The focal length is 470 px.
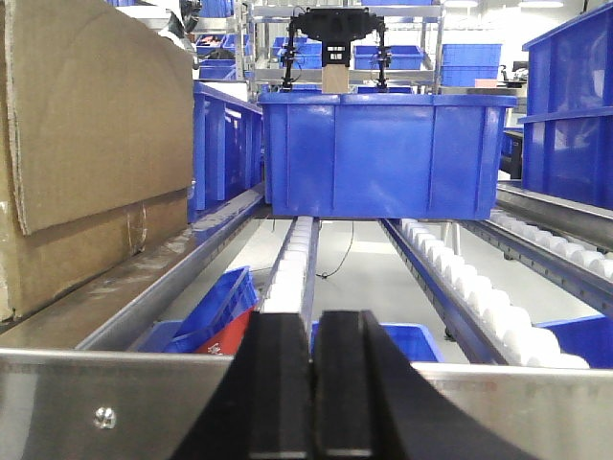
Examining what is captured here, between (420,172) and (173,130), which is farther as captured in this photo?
(420,172)

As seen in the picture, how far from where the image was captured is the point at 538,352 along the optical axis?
11.02 inches

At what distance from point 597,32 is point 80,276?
0.81m

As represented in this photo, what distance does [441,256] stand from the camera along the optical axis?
47.4 cm

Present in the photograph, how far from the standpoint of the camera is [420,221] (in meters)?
0.69

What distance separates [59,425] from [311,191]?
1.678ft

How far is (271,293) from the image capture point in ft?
1.11

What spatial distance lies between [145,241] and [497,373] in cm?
32.2

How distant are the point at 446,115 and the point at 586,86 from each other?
1.028 ft

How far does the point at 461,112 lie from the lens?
63.9 centimetres

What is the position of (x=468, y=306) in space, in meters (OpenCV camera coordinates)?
(0.125, 0.071, 0.364)

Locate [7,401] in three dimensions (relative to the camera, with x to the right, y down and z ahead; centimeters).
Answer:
(-12.3, 7.7, 19.5)

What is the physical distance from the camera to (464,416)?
74 millimetres

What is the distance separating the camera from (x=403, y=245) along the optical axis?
23.50 inches

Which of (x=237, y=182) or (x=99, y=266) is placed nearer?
(x=99, y=266)

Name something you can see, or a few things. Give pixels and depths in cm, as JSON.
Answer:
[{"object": "roller tracks", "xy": [292, 260], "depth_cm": 42.2}, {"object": "blue bin", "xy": [383, 144], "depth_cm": 65.5}]

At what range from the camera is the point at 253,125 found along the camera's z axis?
0.95 metres
